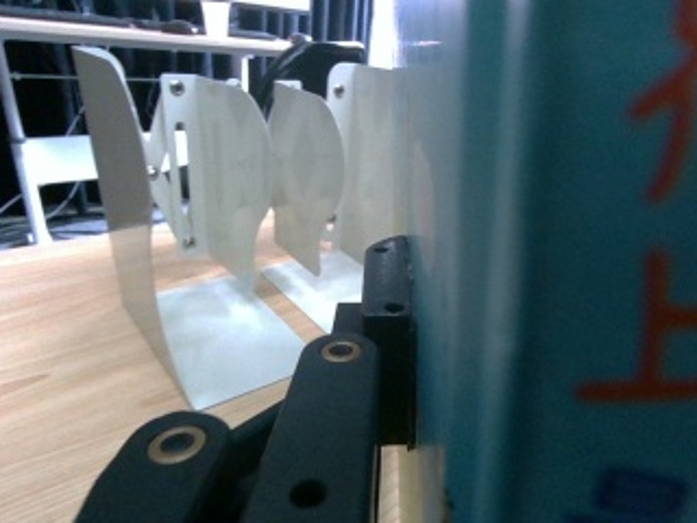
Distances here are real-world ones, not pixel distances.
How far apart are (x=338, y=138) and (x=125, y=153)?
12.8cm

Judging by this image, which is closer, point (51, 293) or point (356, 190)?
point (51, 293)

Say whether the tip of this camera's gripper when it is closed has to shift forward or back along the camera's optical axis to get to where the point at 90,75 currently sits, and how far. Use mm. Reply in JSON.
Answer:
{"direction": "forward", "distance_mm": 143}

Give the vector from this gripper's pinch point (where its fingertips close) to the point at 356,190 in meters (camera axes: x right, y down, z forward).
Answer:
(-0.011, -0.070, 0.309)

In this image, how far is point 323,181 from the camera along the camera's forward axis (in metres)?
0.34

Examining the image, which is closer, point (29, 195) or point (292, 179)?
point (292, 179)

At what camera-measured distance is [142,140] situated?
0.691 feet

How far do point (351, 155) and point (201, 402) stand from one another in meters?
0.24

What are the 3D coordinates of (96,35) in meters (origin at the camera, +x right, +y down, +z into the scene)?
(-0.655, -0.591, 1.288)

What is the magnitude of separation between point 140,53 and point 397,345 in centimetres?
200.4

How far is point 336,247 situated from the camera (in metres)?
0.46

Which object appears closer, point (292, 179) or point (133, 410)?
point (133, 410)

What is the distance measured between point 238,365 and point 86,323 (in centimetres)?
11.4

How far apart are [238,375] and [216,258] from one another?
0.393 ft

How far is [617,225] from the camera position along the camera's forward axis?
0.04 meters

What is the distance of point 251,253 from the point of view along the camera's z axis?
328mm

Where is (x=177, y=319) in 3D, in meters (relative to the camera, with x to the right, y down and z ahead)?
(-0.119, 0.040, 0.341)

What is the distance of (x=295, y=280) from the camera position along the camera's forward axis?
0.41 m

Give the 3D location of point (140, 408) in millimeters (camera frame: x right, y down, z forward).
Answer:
(-111, 79, 264)

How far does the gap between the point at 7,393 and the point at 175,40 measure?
1.34 m

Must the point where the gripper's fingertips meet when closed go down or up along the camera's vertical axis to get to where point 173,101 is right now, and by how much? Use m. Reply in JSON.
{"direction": "up", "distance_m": 0.116}

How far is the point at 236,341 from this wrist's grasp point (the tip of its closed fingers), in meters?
0.23

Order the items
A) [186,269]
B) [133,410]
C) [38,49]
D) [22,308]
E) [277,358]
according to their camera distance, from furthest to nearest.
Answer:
[38,49] → [186,269] → [22,308] → [277,358] → [133,410]

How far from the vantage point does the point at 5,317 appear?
33.1 cm

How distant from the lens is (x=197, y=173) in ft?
1.17

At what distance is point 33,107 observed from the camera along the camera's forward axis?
1641mm

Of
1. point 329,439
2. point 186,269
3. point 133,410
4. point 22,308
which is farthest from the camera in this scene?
point 186,269
